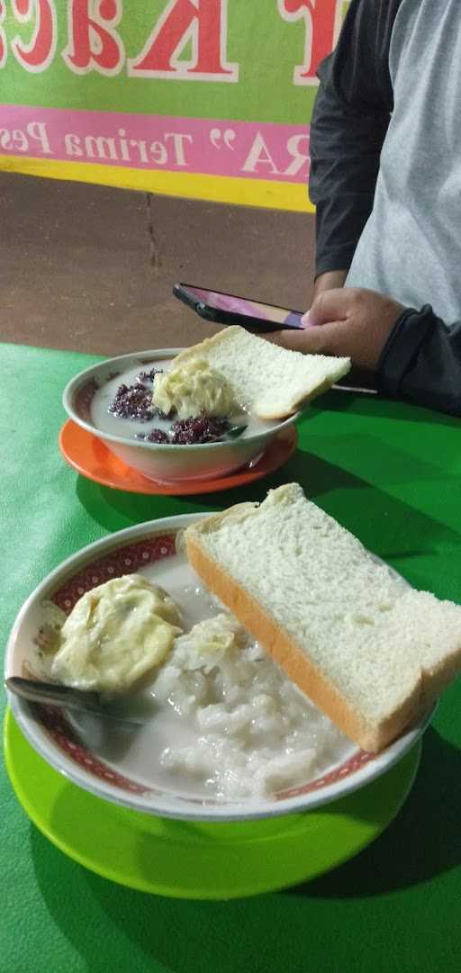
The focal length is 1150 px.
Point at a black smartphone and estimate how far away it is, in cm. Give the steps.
Position in the image: (238, 310)
Opposite edges: (173, 292), (302, 325)
Apparent size = √((302 − 173)² + (325 − 292)²) = 133 px
True size ≈ 11.6 cm
Depth = focal length × true size / apparent size = 1150 × 11.6 / 133 = 100.3 cm
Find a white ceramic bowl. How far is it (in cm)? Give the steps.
Position in the image: (156, 452)
Opposite edges: (66, 387), (247, 463)
Apparent size = √((247 − 66)² + (463 − 387)²) = 196 px
True size ≈ 13.9 cm
Depth = focal length × true size / apparent size = 1150 × 13.9 / 196 = 81.6 cm
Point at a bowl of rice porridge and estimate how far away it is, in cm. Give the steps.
Position in the image: (161, 430)
Opposite edges: (66, 387), (261, 454)
Apparent size = √((261 − 66)² + (454 − 387)²) = 206 px
True size ≈ 15.1 cm
Depth = focal length × true size / apparent size = 1150 × 15.1 / 206 = 84.3 cm
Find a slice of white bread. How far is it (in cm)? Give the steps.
Position in the image: (266, 372)
Opposite edges: (180, 352), (329, 387)
Apparent size = √((329 − 180)² + (387 − 352)²) = 153 px
True size ≈ 12.2 cm
Depth = focal length × true size / apparent size = 1150 × 12.2 / 153 = 91.7 cm
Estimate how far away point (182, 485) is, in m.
0.822
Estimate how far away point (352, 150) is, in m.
1.245
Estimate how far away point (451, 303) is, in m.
1.107
